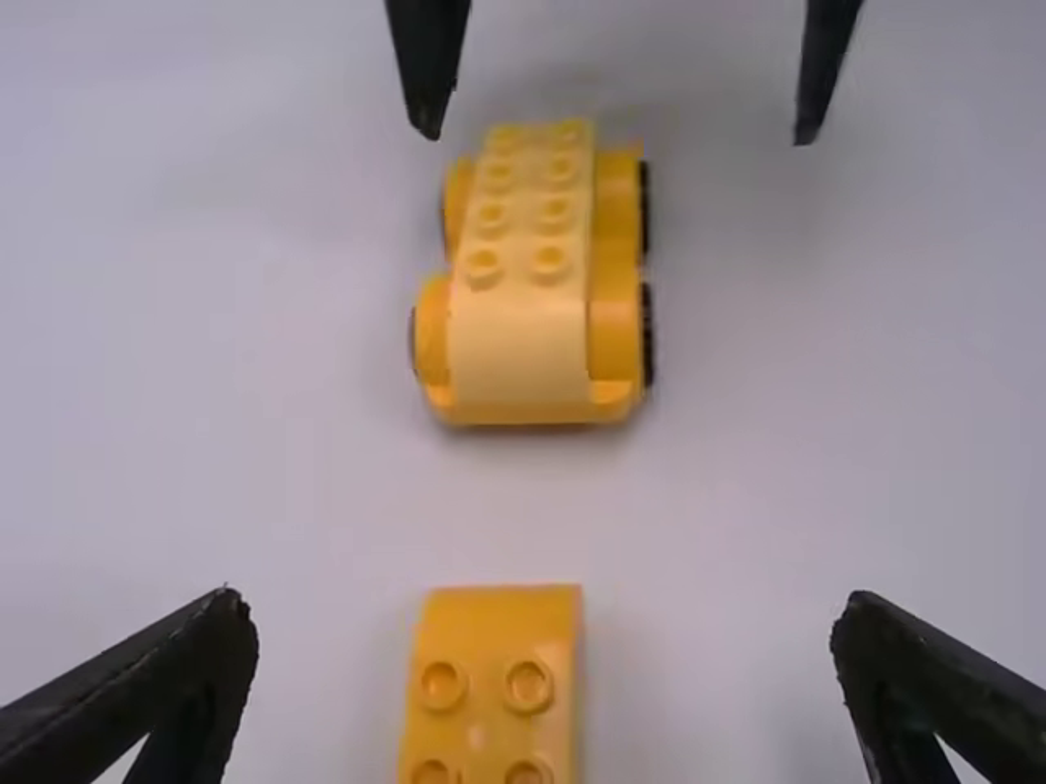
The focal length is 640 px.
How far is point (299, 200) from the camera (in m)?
0.243
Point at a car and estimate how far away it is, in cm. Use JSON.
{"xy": [525, 296], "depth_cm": 14.4}
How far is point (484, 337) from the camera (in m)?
0.145
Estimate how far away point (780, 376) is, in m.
0.168
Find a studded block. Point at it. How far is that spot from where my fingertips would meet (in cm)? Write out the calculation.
Where the fingertips would meet: at (540, 629), depth ≈ 9.5 cm
Studded block: at (491, 686), depth ≈ 11.6 cm
Forward = object depth - fingertip depth = 11.6 - 9.5 = 2.1 cm
Right of the fingertips ≈ -0.9 cm
Down from the fingertips ≈ 1.8 cm
Distance = sqrt(forward^2 + right^2 + down^2) = sqrt(2.1^2 + (-0.9)^2 + 1.8^2) = 2.9 cm
